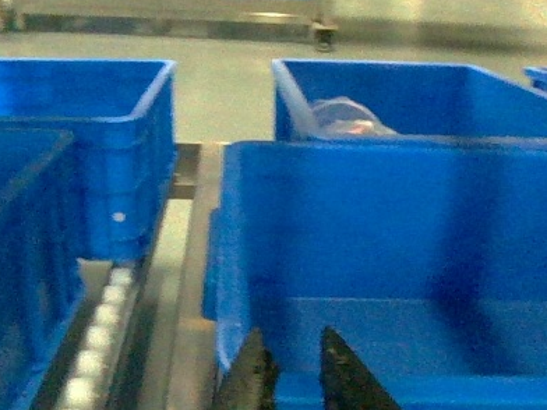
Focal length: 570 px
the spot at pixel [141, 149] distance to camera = 23.1 in
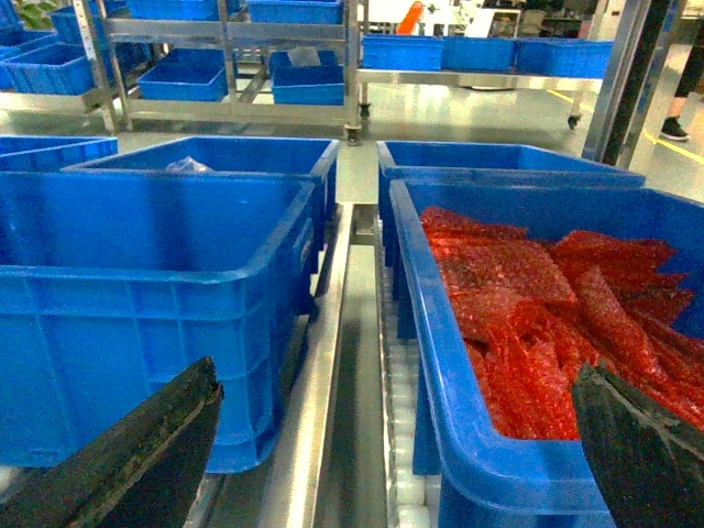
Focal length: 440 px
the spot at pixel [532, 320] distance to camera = 15.7 in
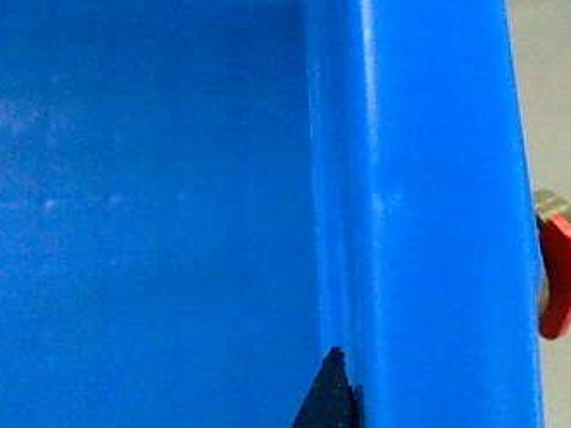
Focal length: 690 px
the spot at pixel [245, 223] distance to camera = 8.8 in
